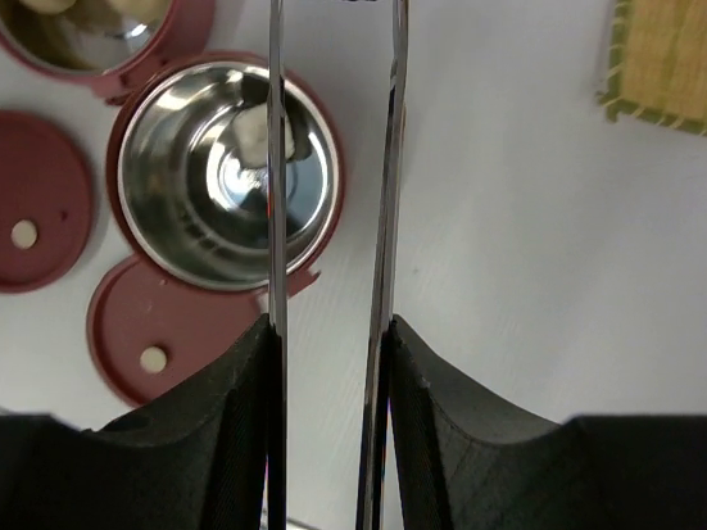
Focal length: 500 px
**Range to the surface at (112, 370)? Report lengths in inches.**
16.1 in or so.

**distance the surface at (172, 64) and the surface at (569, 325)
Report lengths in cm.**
Around 33.3 cm.

